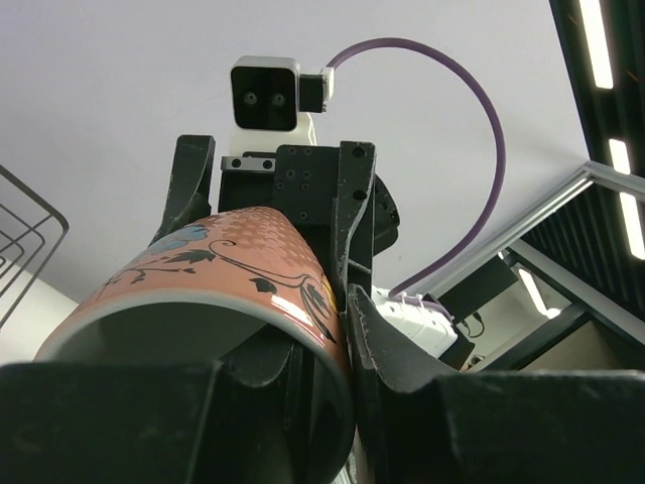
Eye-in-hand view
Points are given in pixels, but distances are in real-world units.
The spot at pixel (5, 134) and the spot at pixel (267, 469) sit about 0.68m from each other.
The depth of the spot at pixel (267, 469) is 0.06m.
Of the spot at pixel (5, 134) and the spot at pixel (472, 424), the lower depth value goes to the spot at pixel (472, 424).
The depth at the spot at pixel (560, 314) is 4.10m.
